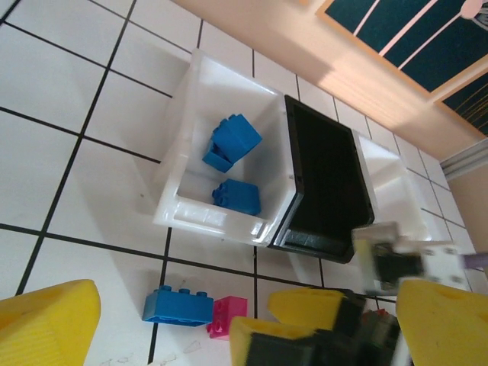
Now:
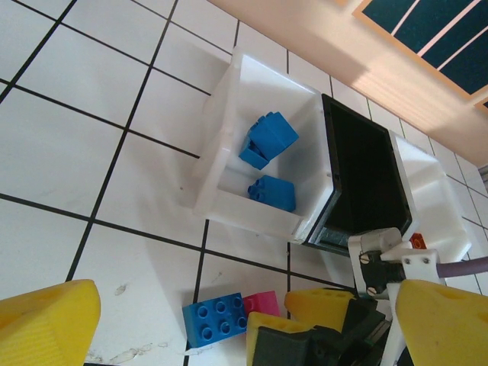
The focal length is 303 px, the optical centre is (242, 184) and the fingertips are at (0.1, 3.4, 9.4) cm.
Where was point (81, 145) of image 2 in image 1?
[30, 154]
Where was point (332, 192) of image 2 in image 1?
[294, 194]
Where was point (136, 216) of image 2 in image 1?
[92, 227]
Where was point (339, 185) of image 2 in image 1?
[302, 187]
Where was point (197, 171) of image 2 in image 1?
[157, 177]
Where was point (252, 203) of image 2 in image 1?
[215, 208]
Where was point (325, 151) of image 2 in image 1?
[288, 153]
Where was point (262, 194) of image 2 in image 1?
[225, 199]
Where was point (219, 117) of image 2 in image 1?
[178, 122]
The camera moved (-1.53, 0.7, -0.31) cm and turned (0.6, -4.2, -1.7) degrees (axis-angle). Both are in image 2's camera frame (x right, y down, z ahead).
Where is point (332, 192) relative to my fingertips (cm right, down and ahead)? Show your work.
Match in image 1: (294, 194)
Lens distortion: small
Corrected for the turn = (294, 194) rotated by (-0.6, 4.2, 1.7) degrees = (317, 199)
Shift in x = 317 - 332 = -15 px
Pixels from centre = 317 - 242 = 75 px
Depth = (focal length * move right - pixels from centre * move ahead) / shift = (303 * (-1.53) - 75 * (-0.31)) / (-15) = (-463.59 - (-23.25)) / (-15) = -440.34 / (-15) = 29.4 cm
Right of the camera = (x - centre x) * depth / focal length = (332 - 242) * 29.4 / 303 = 8.7 cm
Down from the camera = (y - centre y) * depth / focal length = (192 - 184) * 29.4 / 303 = 0.8 cm
Offset = (right, down, depth) - fingertips = (8.7, 0.8, 29.4) - (0.1, 3.4, 9.4) = (8.6, -2.6, 20.0) cm
Would closing now pinch that exact spot? no
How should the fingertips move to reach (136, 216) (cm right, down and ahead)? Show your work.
Match in image 1: (92, 227)
Lens distortion: small
Corrected for the turn = (92, 227) rotated by (-0.6, 4.2, 1.7) degrees = (117, 225)
Shift in x = 117 - 136 = -19 px
Pixels from centre = 117 - 242 = -125 px
Depth = (focal length * move right - pixels from centre * move ahead) / shift = (303 * (-1.53) - (-125) * (-0.31)) / (-19) = (-463.59 - 38.75) / (-19) = -502.34 / (-19) = 26.4 cm
Right of the camera = (x - centre x) * depth / focal length = (136 - 242) * 26.4 / 303 = -9.2 cm
Down from the camera = (y - centre y) * depth / focal length = (216 - 184) * 26.4 / 303 = 2.8 cm
Offset = (right, down, depth) - fingertips = (-9.2, 2.8, 26.4) - (0.1, 3.4, 9.4) = (-9.3, -0.6, 17.0) cm
Would closing now pinch that exact spot? no
